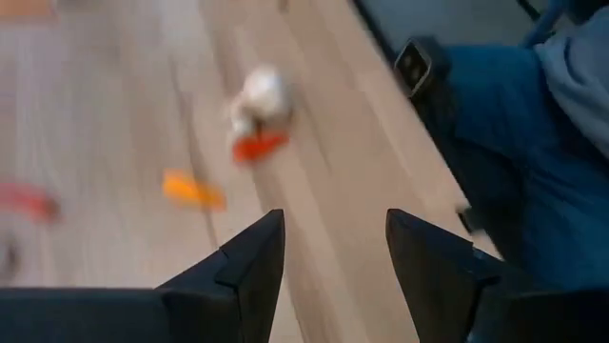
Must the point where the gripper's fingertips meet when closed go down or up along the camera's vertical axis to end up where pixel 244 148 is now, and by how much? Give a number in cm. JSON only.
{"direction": "up", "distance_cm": 4.3}

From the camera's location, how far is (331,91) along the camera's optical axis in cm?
32.6

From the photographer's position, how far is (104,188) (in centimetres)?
25.6

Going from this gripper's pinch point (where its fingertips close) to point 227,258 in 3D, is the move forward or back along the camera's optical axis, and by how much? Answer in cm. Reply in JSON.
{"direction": "back", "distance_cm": 4.1}

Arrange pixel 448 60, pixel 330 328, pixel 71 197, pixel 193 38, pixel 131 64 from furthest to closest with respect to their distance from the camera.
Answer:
pixel 193 38 → pixel 131 64 → pixel 448 60 → pixel 71 197 → pixel 330 328

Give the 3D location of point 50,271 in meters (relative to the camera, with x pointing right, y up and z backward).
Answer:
(-0.189, -0.071, -0.225)

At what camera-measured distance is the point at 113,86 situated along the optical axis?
301 millimetres

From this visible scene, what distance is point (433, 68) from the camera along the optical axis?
0.940ft

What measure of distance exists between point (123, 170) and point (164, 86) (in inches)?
3.78

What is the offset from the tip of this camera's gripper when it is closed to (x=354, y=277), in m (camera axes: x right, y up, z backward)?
(0.028, -0.063, -0.137)

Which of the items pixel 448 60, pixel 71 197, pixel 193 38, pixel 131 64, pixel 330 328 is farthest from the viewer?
pixel 193 38

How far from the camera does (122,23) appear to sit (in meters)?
0.339

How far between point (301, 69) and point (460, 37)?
1643 millimetres

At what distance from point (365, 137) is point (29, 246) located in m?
0.293

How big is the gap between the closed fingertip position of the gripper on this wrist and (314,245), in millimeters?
150

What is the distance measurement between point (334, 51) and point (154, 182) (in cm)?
23.6

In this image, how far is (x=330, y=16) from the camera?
37.8cm

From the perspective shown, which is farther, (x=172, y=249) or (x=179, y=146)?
(x=179, y=146)

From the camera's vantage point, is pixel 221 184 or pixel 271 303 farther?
pixel 221 184

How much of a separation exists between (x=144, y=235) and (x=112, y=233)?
2.4cm

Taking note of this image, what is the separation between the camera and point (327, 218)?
265mm

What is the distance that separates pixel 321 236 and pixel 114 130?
0.211 m

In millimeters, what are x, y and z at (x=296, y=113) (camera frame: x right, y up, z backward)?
(-10, 61, -310)

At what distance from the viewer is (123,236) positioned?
24.1 cm

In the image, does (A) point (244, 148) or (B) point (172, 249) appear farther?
(A) point (244, 148)

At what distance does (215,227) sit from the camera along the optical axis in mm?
252

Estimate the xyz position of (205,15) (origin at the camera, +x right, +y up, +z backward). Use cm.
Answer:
(-11.9, 18.5, -35.7)
